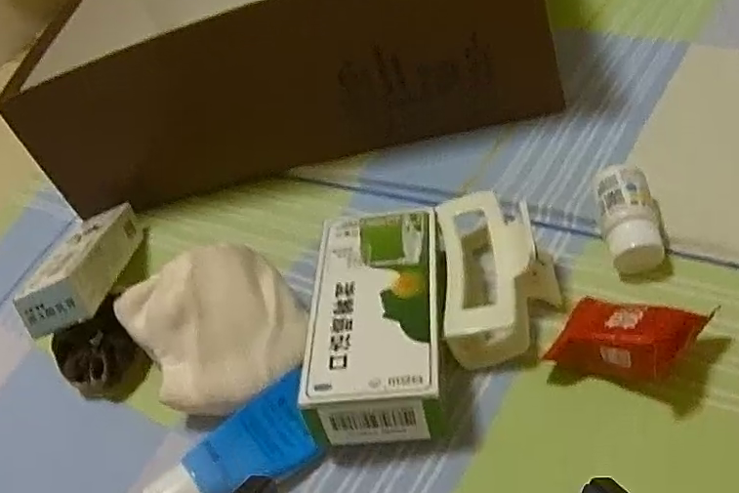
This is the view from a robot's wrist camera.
Next: overall length of the small white bottle. A rough figure will do.

5 cm

Determine the physical width of the white cloth located at [217, 317]. A rough figure will do.

7 cm

what depth is the white cloth located at [217, 317] at
A rough figure will do.

33 cm

